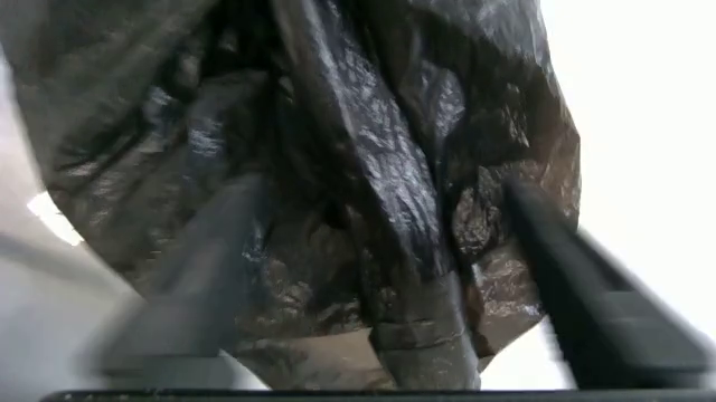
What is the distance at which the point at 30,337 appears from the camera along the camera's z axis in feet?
1.20

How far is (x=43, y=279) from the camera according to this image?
381 mm

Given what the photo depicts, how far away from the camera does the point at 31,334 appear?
0.37 meters

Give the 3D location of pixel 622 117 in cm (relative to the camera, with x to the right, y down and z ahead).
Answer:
(33.6, -10.5, 45.1)

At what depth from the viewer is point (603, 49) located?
1.510 ft

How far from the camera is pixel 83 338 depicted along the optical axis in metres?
0.38

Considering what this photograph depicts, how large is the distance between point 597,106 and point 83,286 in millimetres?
639

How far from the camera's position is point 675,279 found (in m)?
0.43

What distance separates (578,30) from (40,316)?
28.09 inches

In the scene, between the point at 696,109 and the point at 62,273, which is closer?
the point at 62,273

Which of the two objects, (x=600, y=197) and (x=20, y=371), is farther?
(x=600, y=197)

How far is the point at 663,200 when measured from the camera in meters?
0.44

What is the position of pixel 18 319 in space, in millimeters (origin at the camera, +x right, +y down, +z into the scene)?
(-352, 125, 370)

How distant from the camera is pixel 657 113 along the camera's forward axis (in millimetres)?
454

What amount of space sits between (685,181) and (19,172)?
2.541 feet

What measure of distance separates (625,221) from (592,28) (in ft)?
0.82

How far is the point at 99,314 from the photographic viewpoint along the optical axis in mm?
388

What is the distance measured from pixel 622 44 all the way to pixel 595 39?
0.04 metres

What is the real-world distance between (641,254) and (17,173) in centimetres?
71.6

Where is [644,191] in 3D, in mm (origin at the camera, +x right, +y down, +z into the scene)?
(356, -11, 442)
